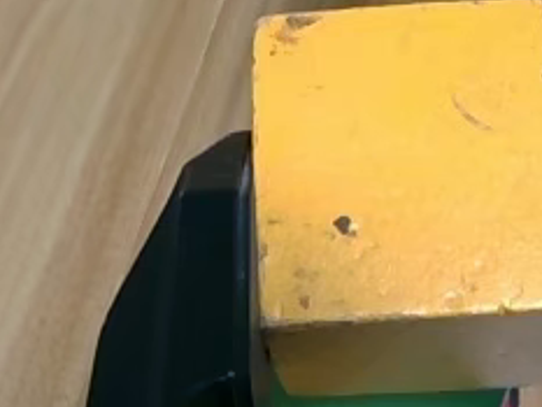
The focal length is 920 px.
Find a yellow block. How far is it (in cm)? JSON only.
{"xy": [431, 250], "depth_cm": 10.0}
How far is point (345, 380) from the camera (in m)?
0.11
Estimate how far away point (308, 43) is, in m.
0.11
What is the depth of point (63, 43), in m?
0.30
